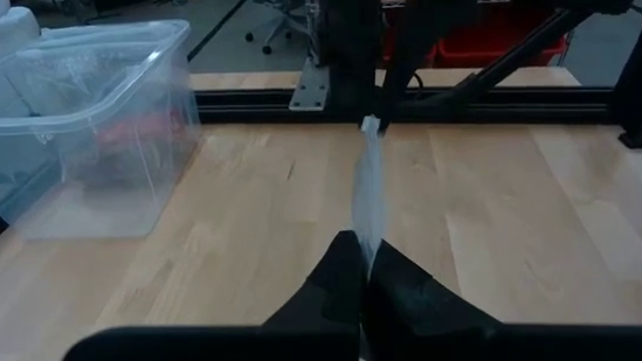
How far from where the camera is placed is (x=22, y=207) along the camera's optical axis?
36.6cm

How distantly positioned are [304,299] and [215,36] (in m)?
3.54

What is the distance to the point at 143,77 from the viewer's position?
0.35m

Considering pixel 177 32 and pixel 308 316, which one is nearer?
pixel 308 316

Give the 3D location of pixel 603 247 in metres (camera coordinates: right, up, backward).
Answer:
(0.259, -0.061, -0.340)

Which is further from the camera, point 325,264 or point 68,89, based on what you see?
point 68,89

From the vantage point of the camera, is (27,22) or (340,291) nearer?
(340,291)

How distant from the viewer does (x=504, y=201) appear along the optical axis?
15.54 inches

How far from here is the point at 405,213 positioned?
1.289 ft

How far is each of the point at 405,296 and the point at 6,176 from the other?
0.40 m

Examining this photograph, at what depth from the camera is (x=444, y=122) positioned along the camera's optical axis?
519mm

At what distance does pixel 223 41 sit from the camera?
3127 millimetres

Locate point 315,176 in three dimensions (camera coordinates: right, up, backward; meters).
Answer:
(-0.007, 0.004, -0.450)

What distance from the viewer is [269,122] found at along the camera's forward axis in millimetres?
550

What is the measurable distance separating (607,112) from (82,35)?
66.1cm

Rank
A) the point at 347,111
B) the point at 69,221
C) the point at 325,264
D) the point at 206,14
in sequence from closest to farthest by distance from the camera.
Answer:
the point at 325,264 → the point at 69,221 → the point at 347,111 → the point at 206,14

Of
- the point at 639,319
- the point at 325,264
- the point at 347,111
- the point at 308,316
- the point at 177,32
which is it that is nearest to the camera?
the point at 308,316

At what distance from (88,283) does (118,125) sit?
0.15m

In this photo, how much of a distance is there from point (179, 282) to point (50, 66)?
11.86 inches

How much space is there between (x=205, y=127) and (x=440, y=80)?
372 mm

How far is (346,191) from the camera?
0.43 m

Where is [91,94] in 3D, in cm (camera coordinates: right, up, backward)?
(-27.3, 10.3, -45.0)

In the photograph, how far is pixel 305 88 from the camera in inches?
22.84
